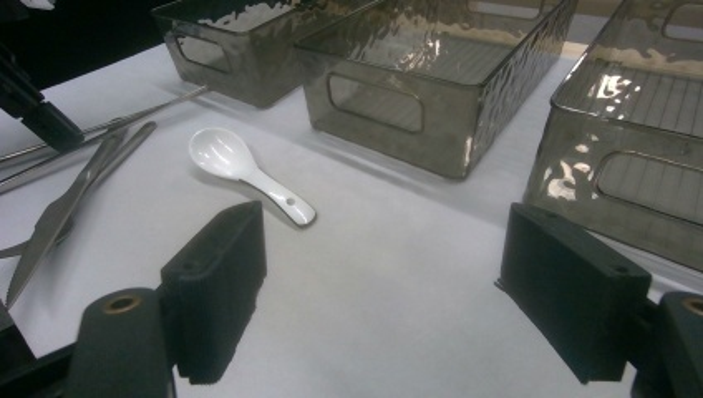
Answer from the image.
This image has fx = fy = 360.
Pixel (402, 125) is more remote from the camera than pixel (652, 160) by 8.4 centimeters.
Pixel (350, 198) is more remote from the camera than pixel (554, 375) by 9.6 centimeters.
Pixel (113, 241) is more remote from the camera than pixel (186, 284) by 18.9 centimeters.
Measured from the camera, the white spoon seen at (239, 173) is 28.6 centimeters away.
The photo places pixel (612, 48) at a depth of 36.7 centimeters.
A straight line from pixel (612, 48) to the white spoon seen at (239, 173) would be 39.0 centimeters long.
